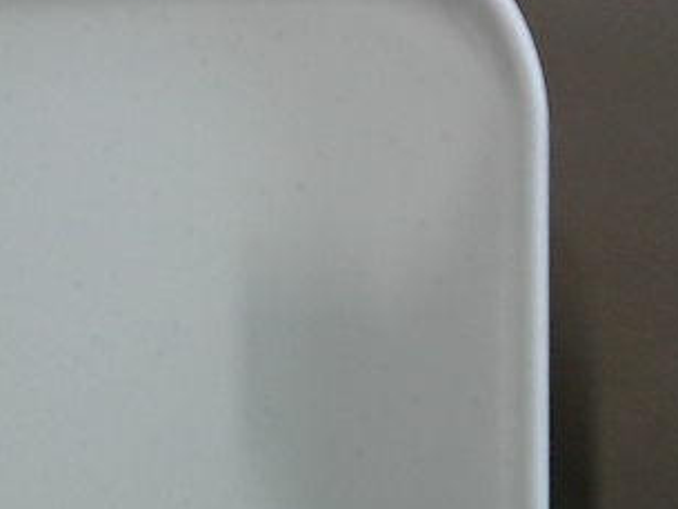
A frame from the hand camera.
the spot at pixel (x=272, y=143) distance from lens: 18.7 centimeters
farther item, the spot at pixel (x=90, y=234) vs the spot at pixel (x=485, y=92): the spot at pixel (x=90, y=234)
camera range to the spot at pixel (x=161, y=78): 19.3 centimeters
the spot at pixel (x=94, y=481) distance to camera: 20.8 centimeters
lens-to-spot at pixel (x=194, y=212) distance: 19.4 centimeters
the spot at pixel (x=292, y=434) depth (from camera): 19.2 centimeters
point-to-point distance the spot at pixel (x=272, y=143)–the spot at pixel (x=194, y=212): 2.0 centimeters
